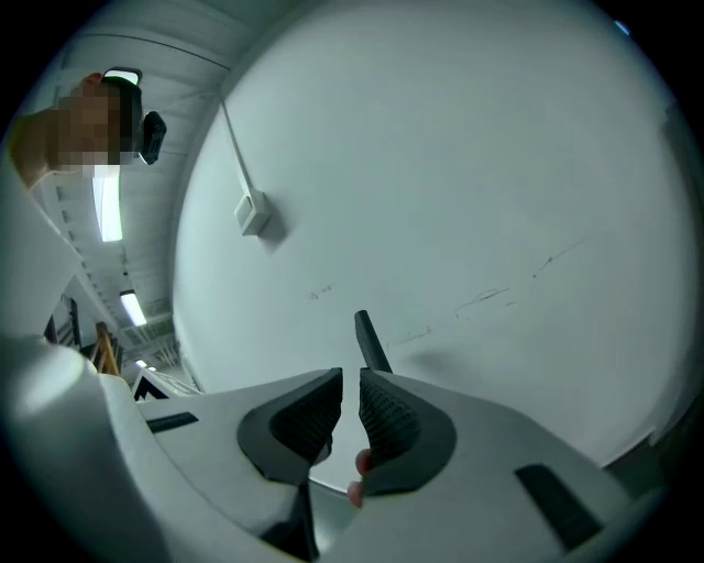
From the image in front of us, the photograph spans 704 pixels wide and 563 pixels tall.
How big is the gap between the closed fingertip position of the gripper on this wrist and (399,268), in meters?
0.192

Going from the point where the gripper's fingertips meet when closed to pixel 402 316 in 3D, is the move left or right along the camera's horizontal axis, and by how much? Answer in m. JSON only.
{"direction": "right", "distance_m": 0.092}

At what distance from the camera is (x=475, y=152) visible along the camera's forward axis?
6.78 inches

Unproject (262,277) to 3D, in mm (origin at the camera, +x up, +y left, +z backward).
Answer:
(17, 249, -428)

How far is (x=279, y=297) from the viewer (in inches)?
16.02

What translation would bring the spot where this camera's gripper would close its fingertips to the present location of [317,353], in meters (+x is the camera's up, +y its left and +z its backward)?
(-0.116, 0.078, -0.276)

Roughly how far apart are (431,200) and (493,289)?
16.1 centimetres

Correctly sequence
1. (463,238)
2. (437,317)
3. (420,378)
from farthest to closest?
(420,378) > (437,317) > (463,238)

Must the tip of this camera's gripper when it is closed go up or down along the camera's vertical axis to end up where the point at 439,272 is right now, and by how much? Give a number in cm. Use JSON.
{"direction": "up", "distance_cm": 7.1}

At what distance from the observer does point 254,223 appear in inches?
14.31

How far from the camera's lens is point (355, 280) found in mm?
301

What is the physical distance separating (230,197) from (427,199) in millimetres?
605

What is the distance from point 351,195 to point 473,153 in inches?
8.24

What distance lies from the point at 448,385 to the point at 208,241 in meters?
0.969

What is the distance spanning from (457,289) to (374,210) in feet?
0.596

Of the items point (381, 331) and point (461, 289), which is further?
point (381, 331)

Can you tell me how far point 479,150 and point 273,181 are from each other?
1.409 feet

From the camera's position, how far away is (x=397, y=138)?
0.218 meters

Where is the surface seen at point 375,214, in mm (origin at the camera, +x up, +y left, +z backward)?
(115, -39, -263)

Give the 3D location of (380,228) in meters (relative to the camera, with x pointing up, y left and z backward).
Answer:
(0.092, -0.046, -0.264)

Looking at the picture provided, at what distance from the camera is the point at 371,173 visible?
0.251 m

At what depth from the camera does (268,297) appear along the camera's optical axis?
42.9 centimetres

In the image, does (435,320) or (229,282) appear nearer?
(435,320)

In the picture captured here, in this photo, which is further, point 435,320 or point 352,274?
point 352,274

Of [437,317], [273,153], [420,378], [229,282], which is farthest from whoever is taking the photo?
[229,282]

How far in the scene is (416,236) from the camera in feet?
0.789

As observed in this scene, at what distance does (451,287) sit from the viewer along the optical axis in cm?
22.9
